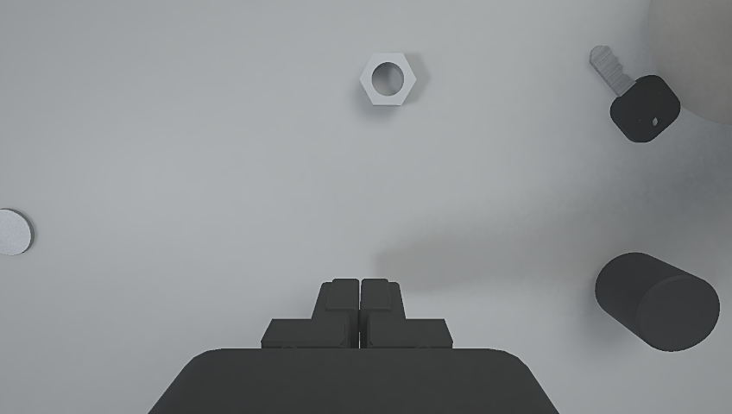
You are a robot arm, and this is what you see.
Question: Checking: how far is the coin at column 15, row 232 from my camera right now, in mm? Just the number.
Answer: 171

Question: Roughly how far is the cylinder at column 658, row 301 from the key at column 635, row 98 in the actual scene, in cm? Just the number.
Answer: 8.1

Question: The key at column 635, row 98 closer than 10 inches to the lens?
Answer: Yes.

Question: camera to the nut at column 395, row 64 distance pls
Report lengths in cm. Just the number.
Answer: 14.9

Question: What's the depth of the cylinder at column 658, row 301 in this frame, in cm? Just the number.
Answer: 14.7

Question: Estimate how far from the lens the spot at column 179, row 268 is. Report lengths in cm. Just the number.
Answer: 17.6

